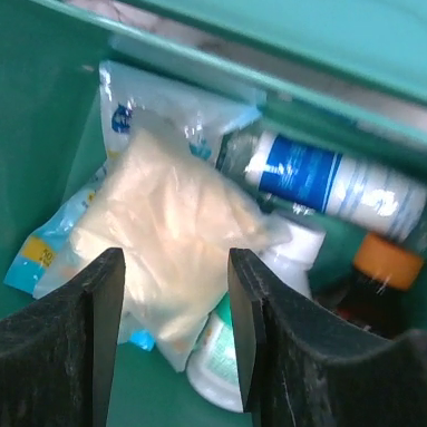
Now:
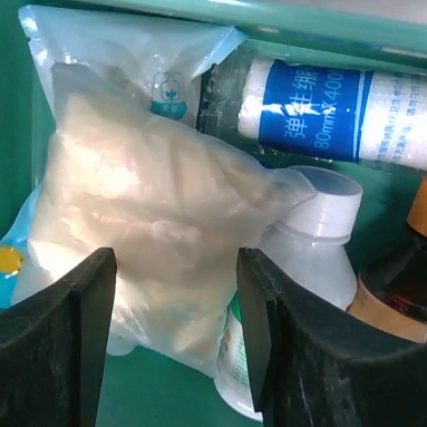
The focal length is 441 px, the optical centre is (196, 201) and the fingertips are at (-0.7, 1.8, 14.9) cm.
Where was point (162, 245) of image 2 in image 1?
[175, 251]
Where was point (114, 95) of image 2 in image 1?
[166, 133]
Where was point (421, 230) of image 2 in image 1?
[362, 269]
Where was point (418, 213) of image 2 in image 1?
[361, 256]
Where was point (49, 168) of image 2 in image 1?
[108, 179]
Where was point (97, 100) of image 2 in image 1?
[158, 136]
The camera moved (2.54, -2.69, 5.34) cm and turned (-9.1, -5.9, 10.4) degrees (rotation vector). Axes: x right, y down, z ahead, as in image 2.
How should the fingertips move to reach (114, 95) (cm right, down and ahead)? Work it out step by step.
Match in image 1: (166, 133)
Lens distortion: small
Corrected for the turn = (166, 133) rotated by (9.1, 5.9, -10.4) degrees = (192, 62)
Parallax in x = 192 - 114 = 78 px
Pixels from centre = 192 - 196 = -4 px
Depth = (focal length * move right - pixels from centre * move ahead) / parallax = (441 * 2.54 - (-4) * 5.34) / 78 = (1120.14 - (-21.36)) / 78 = 1141.5 / 78 = 14.6 cm
Right of the camera = (x - centre x) * depth / focal length = (114 - 196) * 14.6 / 441 = -2.7 cm
Down from the camera = (y - centre y) * depth / focal length = (95 - 201) * 14.6 / 441 = -3.5 cm
From the fingertips = (right, down, depth) - fingertips = (-2.7, -3.5, 14.6) - (-0.7, 1.8, 14.9) = (-2.0, -5.3, -0.3) cm
Would the fingertips close on that exact spot? no
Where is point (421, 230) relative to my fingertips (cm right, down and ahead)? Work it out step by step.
Match in image 1: (362, 269)
Lens distortion: small
Corrected for the turn = (362, 269) rotated by (9.1, 5.9, -10.4) degrees = (418, 164)
Parallax in y = 164 - 230 = -66 px
Pixels from centre = 164 - 201 = -37 px
Depth = (focal length * move down - pixels from centre * move ahead) / parallax = (441 * (-2.69) - (-37) * 5.34) / (-66) = (-1186.29 - (-197.58)) / (-66) = -988.71 / (-66) = 15.0 cm
Right of the camera = (x - centre x) * depth / focal length = (421 - 196) * 15.0 / 441 = 7.7 cm
Down from the camera = (y - centre y) * depth / focal length = (230 - 201) * 15.0 / 441 = 1.0 cm
From the fingertips = (right, down, depth) - fingertips = (7.7, 1.0, 15.0) - (-0.7, 1.8, 14.9) = (8.4, -0.8, 0.1) cm
Would the fingertips close on that exact spot? no
